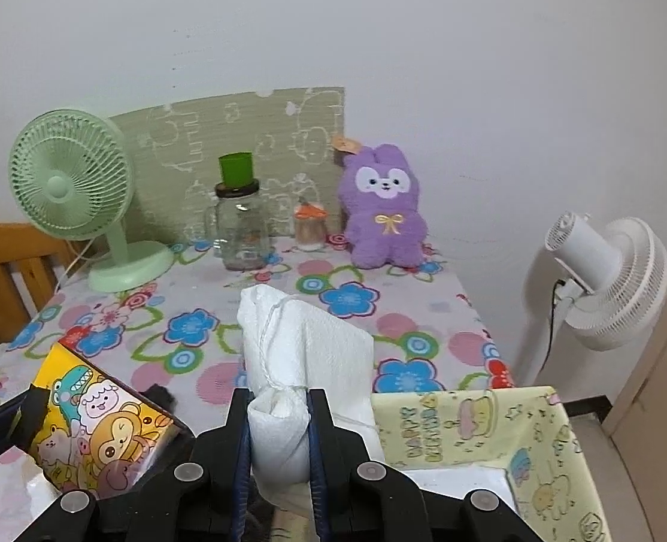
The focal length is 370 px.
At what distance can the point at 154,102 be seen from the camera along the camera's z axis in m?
0.582

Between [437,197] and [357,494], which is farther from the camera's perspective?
[437,197]

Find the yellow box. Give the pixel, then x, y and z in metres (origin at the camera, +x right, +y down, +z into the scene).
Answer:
(544, 467), at (0.163, 0.136, 0.212)

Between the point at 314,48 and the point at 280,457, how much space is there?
25.57 inches

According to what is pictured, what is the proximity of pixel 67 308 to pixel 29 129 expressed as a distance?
31.1cm

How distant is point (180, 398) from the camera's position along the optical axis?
0.351 m

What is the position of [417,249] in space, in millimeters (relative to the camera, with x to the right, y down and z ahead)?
(139, -37, 597)

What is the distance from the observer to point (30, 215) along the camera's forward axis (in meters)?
0.440

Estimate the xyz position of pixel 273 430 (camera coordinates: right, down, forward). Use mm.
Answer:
(-16, 45, 96)

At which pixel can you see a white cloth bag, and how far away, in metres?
(299,371), 0.118 metres

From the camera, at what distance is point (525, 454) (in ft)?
0.790

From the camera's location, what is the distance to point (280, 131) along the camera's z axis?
0.635 metres

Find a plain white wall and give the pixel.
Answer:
(281, 18)

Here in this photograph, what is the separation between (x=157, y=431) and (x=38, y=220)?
545 millimetres

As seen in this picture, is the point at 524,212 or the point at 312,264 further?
the point at 524,212

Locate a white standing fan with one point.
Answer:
(604, 281)

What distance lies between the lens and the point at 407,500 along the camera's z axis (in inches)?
2.58

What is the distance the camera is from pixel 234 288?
21.67 inches

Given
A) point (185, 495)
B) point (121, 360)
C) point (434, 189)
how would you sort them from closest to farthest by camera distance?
point (185, 495) → point (121, 360) → point (434, 189)

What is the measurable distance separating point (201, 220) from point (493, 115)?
620mm

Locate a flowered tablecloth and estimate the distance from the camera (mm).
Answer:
(400,329), 459 mm

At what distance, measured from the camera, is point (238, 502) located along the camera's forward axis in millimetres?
67
